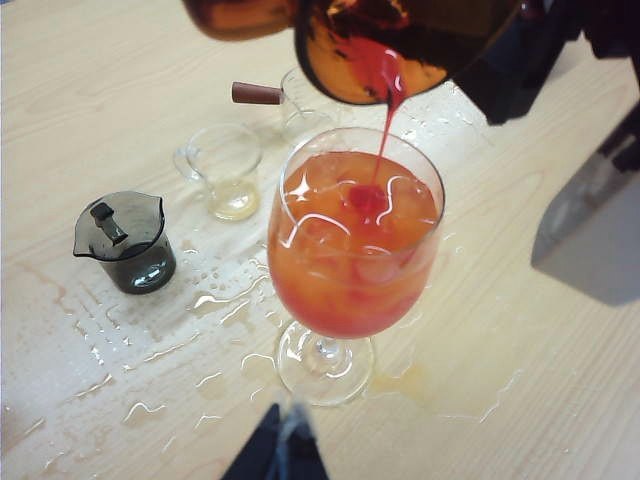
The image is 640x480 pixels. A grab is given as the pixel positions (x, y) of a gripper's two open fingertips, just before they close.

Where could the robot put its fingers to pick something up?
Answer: [[222, 114], [298, 109]]

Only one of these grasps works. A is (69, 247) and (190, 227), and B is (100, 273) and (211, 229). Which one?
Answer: A

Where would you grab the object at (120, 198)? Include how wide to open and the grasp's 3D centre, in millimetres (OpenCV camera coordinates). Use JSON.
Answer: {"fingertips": [[70, 274], [187, 222]], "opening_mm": 89, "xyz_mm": [-149, 4, 343]}

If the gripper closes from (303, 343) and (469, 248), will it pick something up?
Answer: No

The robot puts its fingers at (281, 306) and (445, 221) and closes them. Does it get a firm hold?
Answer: Yes

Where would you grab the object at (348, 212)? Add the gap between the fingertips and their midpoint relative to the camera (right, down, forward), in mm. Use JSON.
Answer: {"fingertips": [[256, 231], [445, 274]], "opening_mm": 90, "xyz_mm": [10, 5, 212]}

